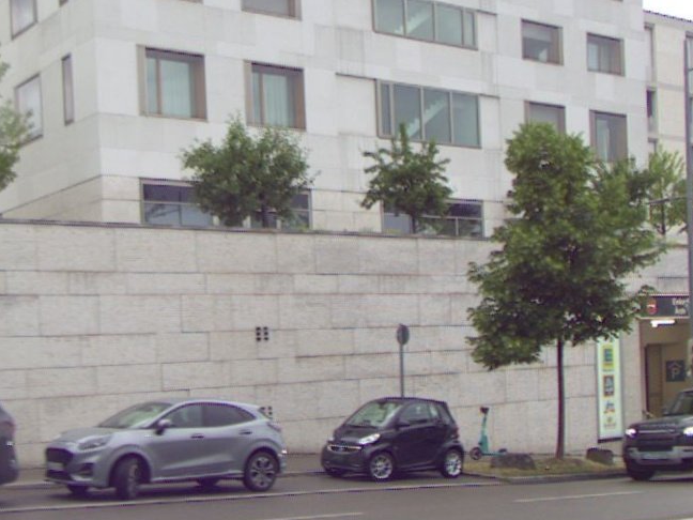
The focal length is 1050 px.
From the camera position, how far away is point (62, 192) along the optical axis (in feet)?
102

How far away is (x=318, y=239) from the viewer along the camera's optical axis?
28.3 m

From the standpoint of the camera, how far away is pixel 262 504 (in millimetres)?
14332

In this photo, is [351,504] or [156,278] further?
[156,278]

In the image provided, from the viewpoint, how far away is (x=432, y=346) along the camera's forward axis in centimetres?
3095

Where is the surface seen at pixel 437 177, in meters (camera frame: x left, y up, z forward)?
(-3.05, 2.72, 38.85)

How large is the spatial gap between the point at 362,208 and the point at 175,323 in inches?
490

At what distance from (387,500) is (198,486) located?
3.71 metres

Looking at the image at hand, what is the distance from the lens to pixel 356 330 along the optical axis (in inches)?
1140

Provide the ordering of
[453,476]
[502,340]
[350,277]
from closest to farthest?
[453,476]
[502,340]
[350,277]

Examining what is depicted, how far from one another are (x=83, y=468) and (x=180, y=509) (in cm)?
264

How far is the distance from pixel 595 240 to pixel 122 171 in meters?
13.5

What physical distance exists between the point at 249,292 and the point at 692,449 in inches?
423

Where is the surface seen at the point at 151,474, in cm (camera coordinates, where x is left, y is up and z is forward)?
(304, -320, 1606)

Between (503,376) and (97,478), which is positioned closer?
(97,478)

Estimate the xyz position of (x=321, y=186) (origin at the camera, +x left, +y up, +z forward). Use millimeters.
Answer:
(929, 2257, 35114)

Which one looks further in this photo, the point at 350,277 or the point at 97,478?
the point at 350,277

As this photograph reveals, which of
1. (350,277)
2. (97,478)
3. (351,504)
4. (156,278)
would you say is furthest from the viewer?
(350,277)

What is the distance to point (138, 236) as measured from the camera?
2457cm

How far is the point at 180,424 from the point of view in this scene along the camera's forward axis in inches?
654

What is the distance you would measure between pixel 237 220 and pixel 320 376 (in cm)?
450

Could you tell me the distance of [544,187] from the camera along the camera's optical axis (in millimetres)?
23925

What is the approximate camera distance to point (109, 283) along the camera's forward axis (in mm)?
23923
